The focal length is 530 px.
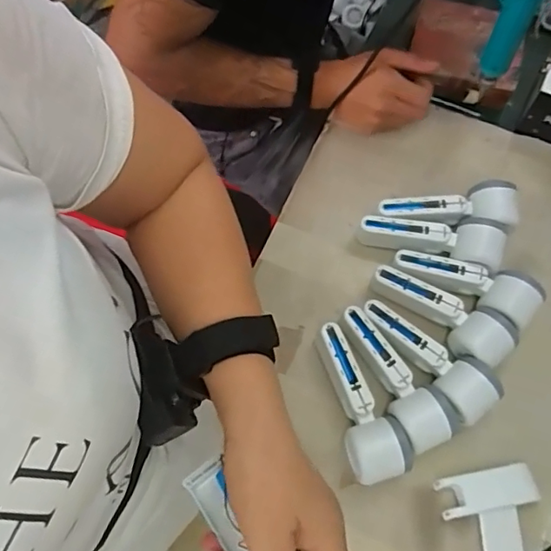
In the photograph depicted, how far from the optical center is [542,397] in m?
0.59

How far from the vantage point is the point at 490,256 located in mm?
606

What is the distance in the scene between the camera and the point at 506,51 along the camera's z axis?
1.970 ft

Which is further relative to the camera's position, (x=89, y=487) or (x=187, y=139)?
(x=187, y=139)

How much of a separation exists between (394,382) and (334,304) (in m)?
0.12

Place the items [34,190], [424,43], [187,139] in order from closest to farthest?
[34,190] → [187,139] → [424,43]

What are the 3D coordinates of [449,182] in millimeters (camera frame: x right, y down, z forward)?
(226, -121, 691)

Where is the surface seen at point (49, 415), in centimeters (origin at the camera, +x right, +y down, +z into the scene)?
(-9.2, 5.7, 21.7)

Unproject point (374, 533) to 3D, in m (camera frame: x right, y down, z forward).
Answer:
(0.102, 0.266, 0.550)

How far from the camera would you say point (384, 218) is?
24.79 inches

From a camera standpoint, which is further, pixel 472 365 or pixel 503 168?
pixel 503 168

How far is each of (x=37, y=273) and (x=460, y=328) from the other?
1.572 ft

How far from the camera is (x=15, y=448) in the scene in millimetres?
209

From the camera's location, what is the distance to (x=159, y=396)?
322 millimetres

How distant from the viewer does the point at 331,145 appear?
702 millimetres

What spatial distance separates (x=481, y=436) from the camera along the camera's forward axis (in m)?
0.58

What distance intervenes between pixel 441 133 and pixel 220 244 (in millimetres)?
480

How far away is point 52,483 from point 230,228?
0.19 metres

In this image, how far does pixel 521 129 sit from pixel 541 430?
1.255ft

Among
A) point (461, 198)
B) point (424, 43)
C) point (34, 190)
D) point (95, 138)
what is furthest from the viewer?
point (424, 43)

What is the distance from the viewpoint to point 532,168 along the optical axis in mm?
694

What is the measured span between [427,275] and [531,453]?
0.22 m
